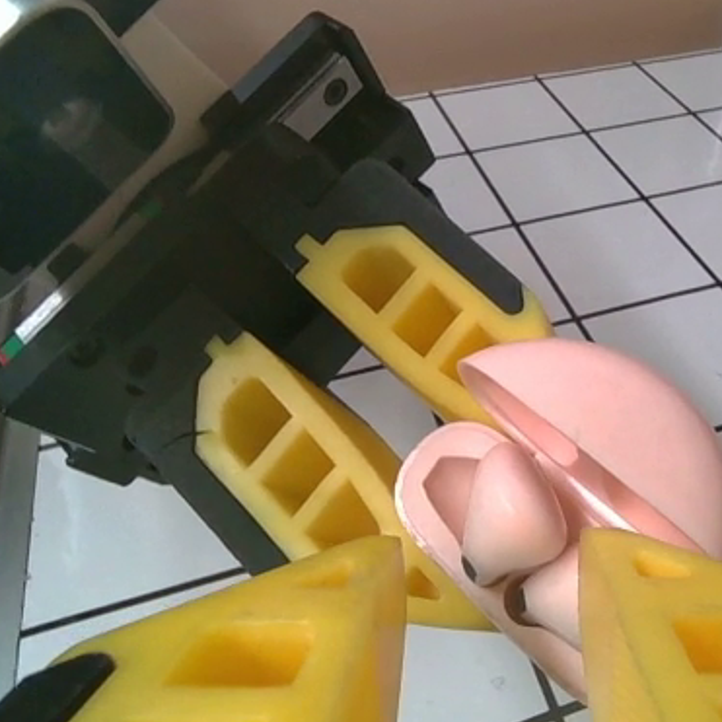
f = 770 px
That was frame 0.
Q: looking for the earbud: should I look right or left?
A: Right.
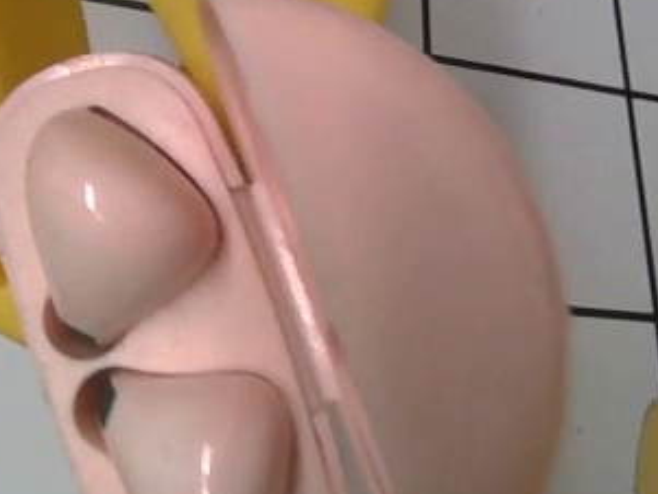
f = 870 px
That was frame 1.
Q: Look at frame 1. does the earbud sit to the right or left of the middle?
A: Left.
